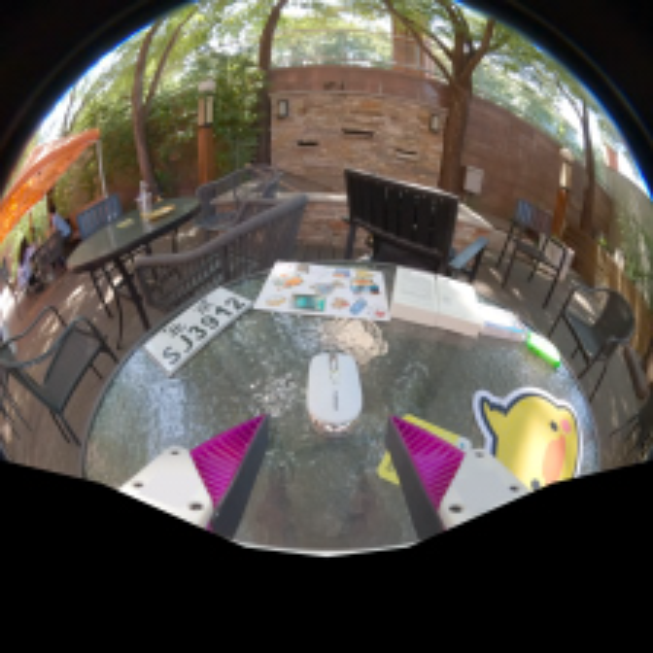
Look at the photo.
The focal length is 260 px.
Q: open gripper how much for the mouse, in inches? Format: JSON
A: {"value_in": 2.1}
